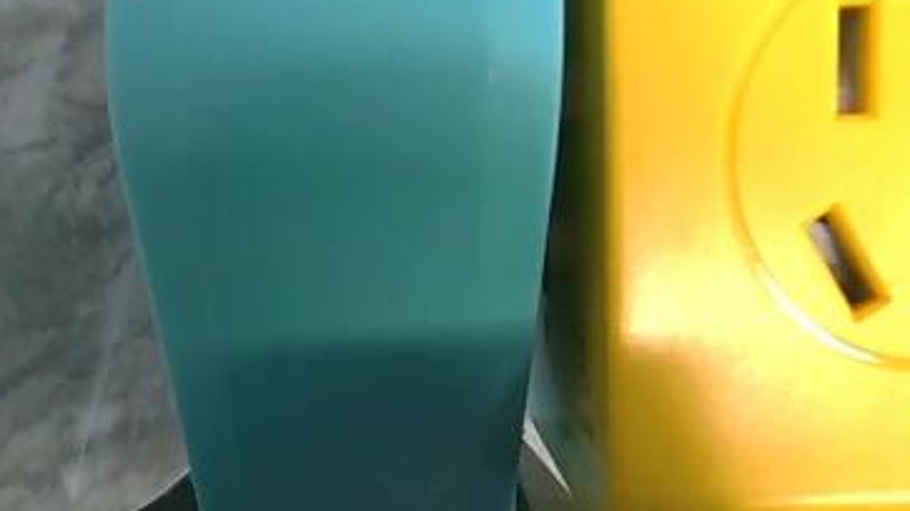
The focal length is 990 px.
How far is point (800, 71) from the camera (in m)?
0.069
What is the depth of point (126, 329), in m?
0.190
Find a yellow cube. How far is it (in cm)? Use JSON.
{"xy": [888, 279], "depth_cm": 7.2}
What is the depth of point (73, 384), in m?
0.186
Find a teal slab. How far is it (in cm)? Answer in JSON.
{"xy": [337, 36], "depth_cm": 6.4}
